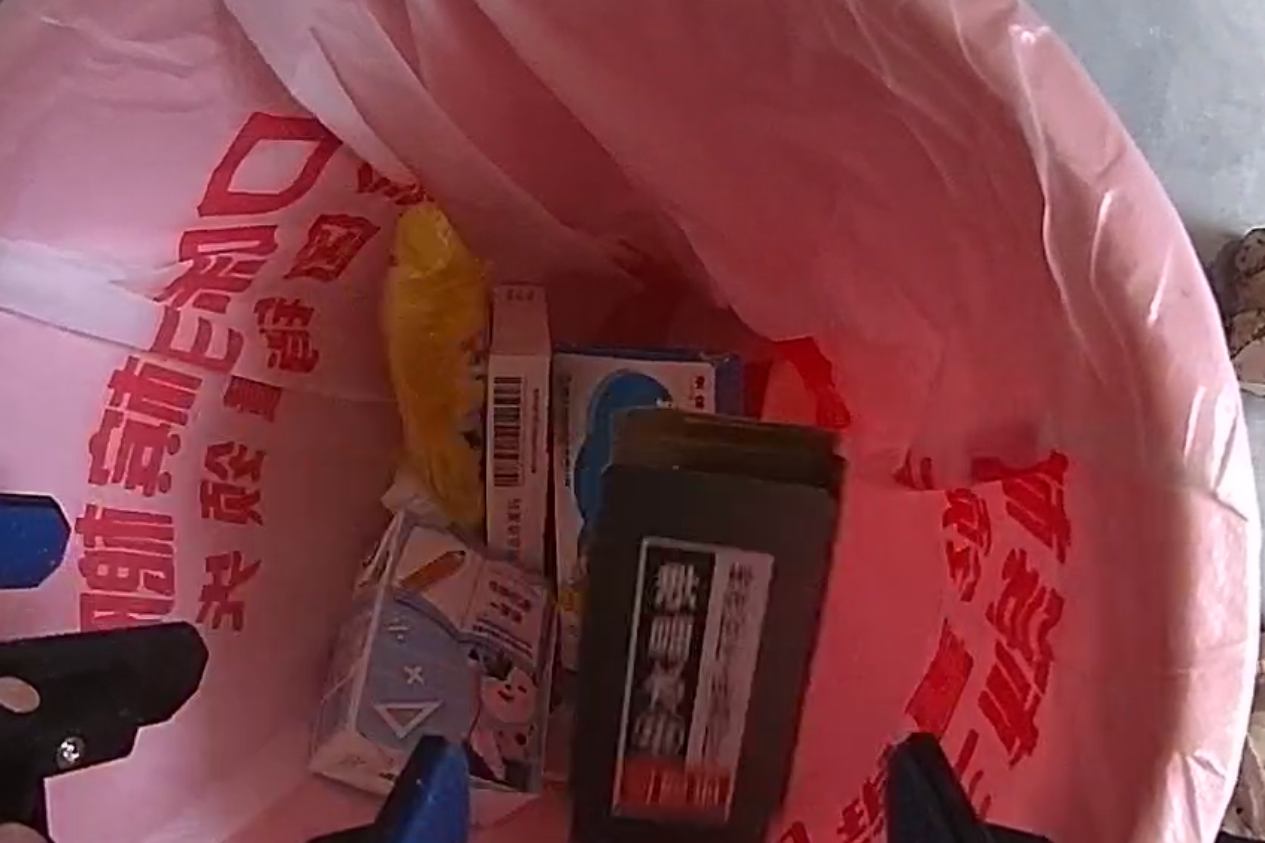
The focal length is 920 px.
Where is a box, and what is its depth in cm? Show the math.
Location: (448, 630)
Edge pixels: (338, 644), (545, 677)
Apparent size = √((545 − 338)² + (677 − 644)²) = 210 px
Real size ≈ 6.7 cm
Depth = focal length × real size / apparent size = 920 × 6.7 / 210 = 29.4 cm
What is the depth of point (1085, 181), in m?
0.095
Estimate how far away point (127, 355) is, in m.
0.203
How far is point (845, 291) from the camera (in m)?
0.201
